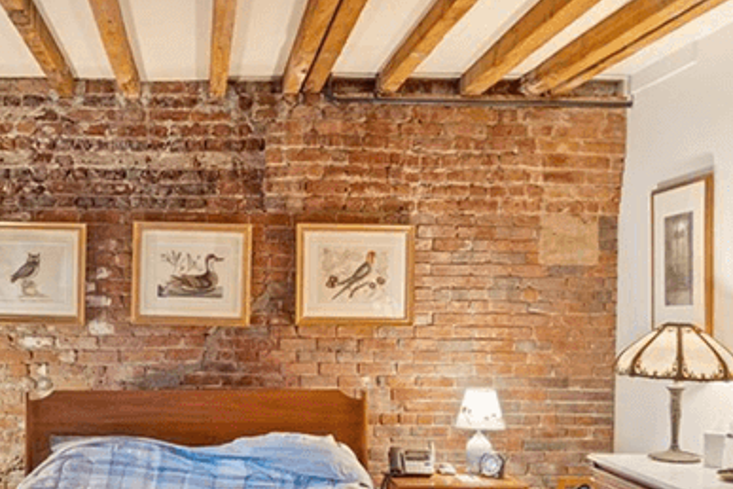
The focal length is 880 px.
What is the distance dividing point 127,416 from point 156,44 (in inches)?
70.6

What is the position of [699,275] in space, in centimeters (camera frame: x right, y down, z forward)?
(142, 16, 410)

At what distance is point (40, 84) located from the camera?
4.48m

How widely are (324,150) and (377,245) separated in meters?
0.57

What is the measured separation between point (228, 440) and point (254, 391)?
29 cm

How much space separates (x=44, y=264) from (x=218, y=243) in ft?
2.97

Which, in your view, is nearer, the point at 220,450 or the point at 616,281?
the point at 220,450

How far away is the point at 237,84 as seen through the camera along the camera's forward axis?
4637mm

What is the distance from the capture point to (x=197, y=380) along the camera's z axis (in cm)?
448

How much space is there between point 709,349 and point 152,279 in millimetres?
2556

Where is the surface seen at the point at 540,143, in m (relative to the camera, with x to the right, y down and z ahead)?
(0.89, -0.51, 4.90)

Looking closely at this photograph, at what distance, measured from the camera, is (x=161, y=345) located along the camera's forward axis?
4466 millimetres

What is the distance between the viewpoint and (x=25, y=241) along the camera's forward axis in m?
4.33

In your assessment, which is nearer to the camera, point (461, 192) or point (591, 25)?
point (591, 25)

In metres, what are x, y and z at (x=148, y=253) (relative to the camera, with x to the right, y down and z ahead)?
(-1.13, 0.04, 4.44)

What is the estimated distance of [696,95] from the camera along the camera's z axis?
4.31 metres

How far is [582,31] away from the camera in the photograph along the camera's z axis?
13.4 ft

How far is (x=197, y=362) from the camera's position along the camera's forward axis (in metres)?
4.49

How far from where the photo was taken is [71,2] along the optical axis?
3.39 m

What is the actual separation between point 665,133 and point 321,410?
6.99 feet

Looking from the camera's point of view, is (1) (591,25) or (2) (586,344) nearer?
(1) (591,25)
